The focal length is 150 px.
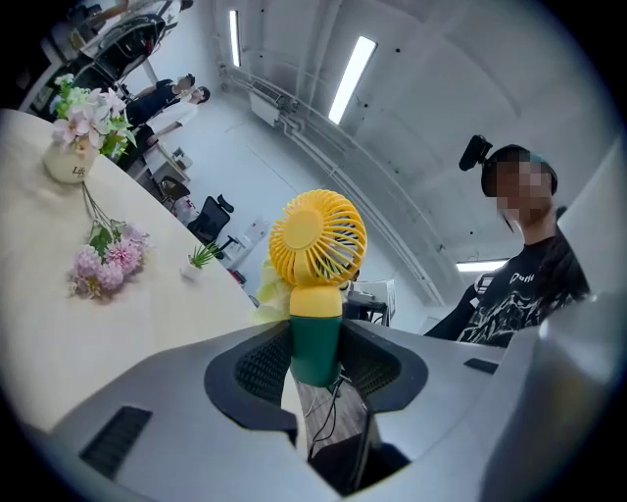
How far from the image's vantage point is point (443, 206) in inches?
93.28

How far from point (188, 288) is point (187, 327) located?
14.1cm

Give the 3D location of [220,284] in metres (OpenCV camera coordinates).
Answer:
(-0.359, 0.138, 0.523)

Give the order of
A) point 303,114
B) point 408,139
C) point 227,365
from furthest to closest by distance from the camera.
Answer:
point 303,114 > point 408,139 > point 227,365

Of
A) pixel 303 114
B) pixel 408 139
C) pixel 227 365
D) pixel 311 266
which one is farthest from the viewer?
pixel 303 114

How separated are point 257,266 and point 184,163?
2.779 meters

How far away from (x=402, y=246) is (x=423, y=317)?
86.88 inches

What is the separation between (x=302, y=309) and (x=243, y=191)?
3.190 metres

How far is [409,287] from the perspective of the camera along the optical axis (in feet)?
10.515

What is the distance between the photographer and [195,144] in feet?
8.265

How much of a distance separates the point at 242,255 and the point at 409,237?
350.7cm

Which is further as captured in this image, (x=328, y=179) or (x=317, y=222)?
(x=328, y=179)

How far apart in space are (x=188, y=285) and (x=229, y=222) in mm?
2639

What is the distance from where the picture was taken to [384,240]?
319.1cm

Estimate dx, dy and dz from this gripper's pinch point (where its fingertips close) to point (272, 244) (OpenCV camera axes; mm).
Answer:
(-40, -58, 7)

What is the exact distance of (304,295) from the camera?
0.339ft

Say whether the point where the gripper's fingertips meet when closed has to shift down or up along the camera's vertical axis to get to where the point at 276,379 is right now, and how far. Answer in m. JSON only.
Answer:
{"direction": "down", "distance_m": 0.038}

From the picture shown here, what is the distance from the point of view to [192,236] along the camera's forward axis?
621mm

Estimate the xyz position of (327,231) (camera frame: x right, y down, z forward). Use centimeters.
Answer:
(1.1, -1.3, 10.5)

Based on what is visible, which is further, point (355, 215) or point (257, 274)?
point (257, 274)

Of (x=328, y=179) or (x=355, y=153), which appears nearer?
(x=355, y=153)

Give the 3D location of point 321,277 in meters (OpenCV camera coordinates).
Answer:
(0.007, 0.020, 0.104)

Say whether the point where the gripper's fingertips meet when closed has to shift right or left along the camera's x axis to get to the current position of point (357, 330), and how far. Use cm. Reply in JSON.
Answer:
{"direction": "right", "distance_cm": 2.2}

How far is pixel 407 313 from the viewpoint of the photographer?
3137mm

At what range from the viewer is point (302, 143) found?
8.748 ft

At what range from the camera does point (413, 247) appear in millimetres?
3075

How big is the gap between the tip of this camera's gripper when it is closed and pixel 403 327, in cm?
417.3
